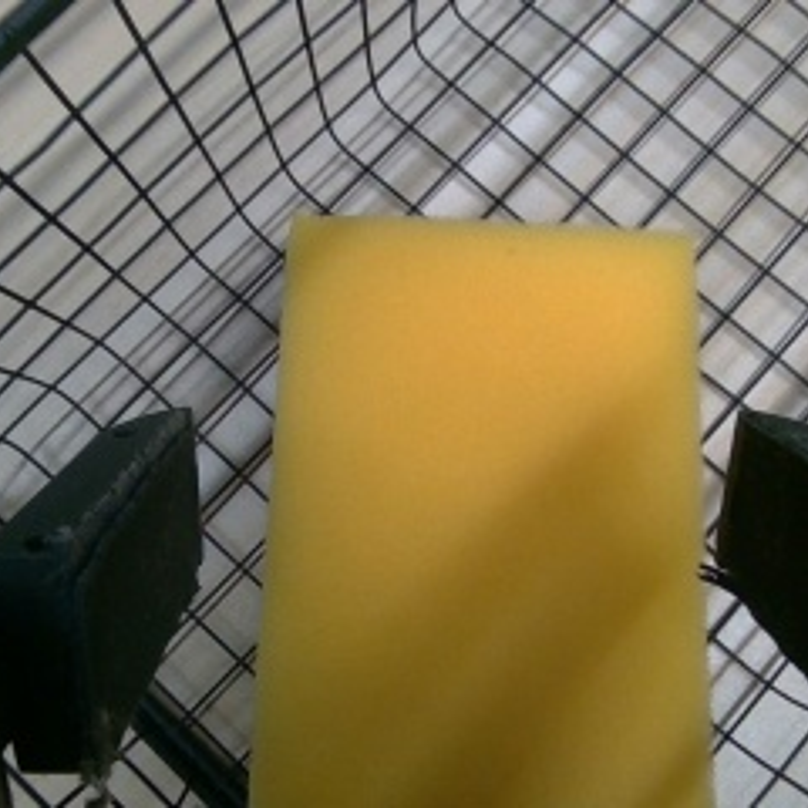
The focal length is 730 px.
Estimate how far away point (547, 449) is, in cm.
11.3
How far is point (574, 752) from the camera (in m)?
0.105
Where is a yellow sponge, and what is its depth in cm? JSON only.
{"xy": [483, 637], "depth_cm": 10.8}
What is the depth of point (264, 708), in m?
0.107
